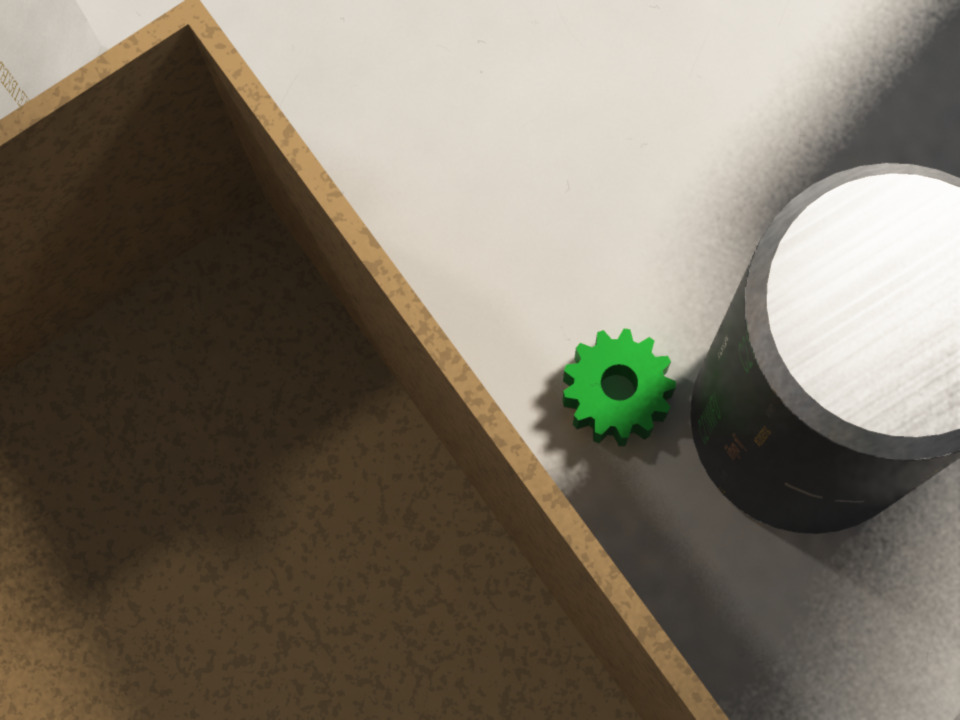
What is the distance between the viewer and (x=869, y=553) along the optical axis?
1.488ft

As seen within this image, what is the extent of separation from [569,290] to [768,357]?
0.136 m

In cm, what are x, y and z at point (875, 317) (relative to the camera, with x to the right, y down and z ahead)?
(8.4, -0.9, 34.4)

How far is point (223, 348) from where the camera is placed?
1.538 feet

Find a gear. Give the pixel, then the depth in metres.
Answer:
(628, 366), 0.454 metres

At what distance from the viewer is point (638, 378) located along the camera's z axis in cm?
45.3

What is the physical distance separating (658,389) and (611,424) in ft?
0.054

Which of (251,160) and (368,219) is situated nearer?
(251,160)

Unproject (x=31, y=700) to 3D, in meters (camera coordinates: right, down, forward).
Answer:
(-0.123, 0.093, 0.446)

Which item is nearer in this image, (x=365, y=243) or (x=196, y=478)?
(x=365, y=243)

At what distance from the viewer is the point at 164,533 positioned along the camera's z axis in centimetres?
45.6

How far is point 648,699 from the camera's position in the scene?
0.389 meters

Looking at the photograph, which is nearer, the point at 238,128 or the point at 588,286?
the point at 238,128

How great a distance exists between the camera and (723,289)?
0.473 meters

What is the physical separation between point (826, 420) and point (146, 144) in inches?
7.08

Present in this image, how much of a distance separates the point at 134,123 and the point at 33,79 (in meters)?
0.079

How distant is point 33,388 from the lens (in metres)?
0.467

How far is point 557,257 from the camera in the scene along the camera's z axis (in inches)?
18.75
